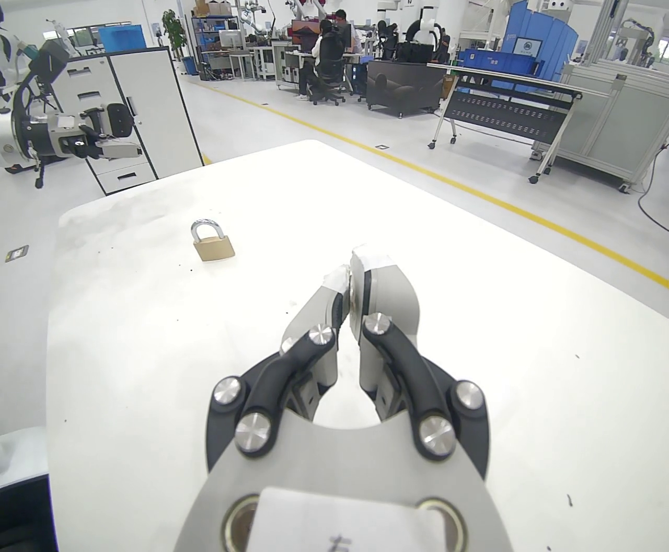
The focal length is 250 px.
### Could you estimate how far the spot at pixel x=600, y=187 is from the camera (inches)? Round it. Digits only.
86

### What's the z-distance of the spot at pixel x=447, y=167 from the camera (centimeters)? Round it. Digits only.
239

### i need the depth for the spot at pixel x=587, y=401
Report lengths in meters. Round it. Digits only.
0.20

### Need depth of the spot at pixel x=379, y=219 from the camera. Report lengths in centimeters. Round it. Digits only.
41

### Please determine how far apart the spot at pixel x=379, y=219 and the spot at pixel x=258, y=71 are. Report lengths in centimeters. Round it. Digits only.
677

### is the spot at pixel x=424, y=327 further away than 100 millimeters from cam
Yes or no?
yes

